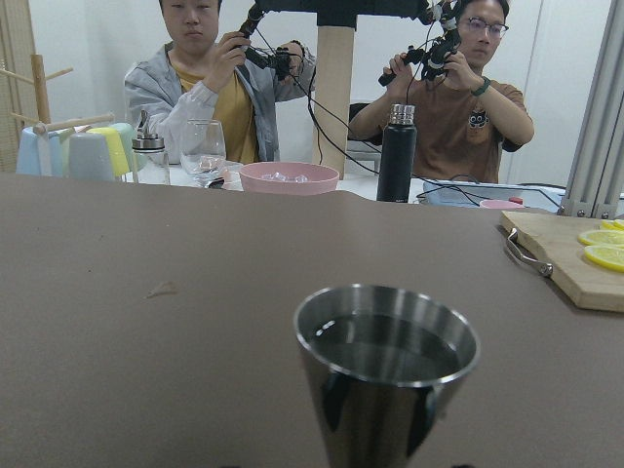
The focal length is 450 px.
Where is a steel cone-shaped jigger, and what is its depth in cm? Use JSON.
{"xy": [388, 355], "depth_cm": 13.4}
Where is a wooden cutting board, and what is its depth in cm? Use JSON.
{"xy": [595, 287], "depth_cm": 38.4}
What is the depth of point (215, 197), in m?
0.659
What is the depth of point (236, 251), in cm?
47.0
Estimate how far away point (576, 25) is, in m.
2.281
